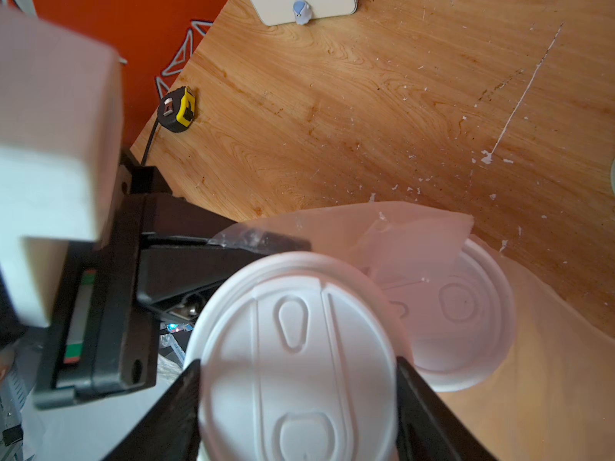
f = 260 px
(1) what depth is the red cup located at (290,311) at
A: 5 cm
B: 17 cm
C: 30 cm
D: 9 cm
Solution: D
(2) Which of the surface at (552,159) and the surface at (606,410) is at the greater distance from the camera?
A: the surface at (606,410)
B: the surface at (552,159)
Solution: B
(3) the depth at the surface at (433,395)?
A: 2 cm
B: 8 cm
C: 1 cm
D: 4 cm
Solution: B
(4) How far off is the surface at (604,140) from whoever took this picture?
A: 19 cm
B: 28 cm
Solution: B
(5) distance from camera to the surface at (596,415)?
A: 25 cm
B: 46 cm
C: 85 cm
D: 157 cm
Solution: A
